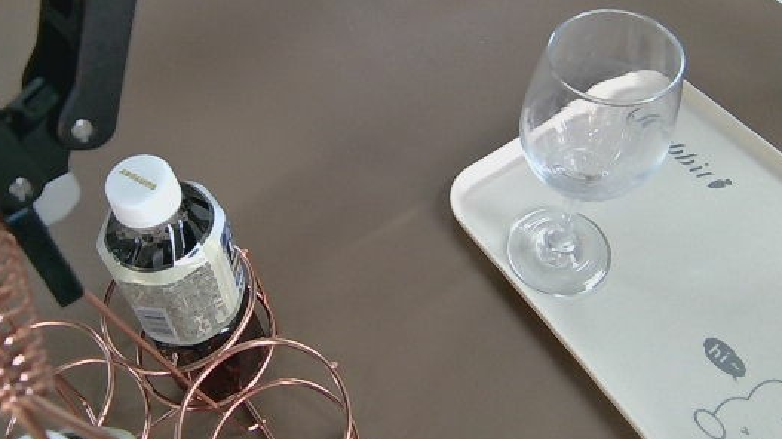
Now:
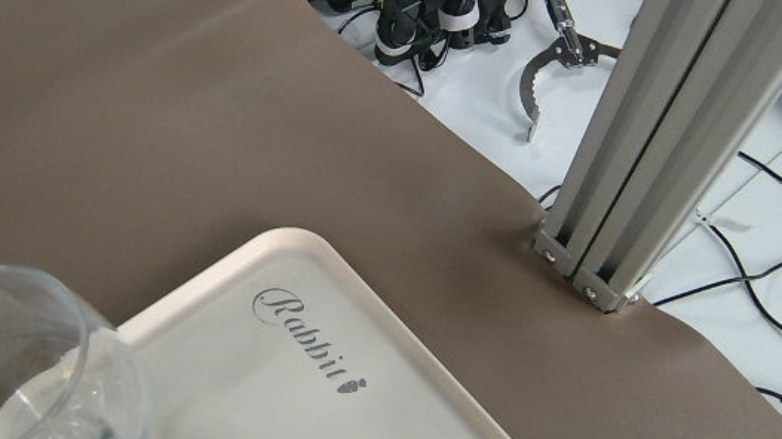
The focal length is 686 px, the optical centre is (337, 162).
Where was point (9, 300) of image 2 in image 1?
[607, 33]
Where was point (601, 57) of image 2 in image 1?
out of view
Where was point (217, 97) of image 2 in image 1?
out of view
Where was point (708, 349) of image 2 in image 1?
out of view
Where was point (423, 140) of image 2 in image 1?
[752, 9]
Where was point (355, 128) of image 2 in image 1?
out of view
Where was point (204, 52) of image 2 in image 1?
out of view
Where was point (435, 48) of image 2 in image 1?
out of view
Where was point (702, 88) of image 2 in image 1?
out of view
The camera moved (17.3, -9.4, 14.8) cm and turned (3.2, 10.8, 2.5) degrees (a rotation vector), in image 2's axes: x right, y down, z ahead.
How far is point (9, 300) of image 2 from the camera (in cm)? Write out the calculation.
In image 1: (607, 33)
Lens distortion: small
With the camera's turn undone = (607, 33) rotated by (-3.2, -10.8, -2.5) degrees = (460, 70)
Parallax in x = 460 - 9 = 451 px
Pixels from centre = 460 - 337 = 123 px
Depth = (focal length * move right - pixels from centre * move ahead) / parallax = (686 * 17.3 - 123 * 14.8) / 451 = (11867.8 - 1820.4) / 451 = 10047.4 / 451 = 22.3 cm
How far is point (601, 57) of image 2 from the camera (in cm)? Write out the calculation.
In image 1: out of view, so can't triangulate
Estimated depth: about 70.8 cm
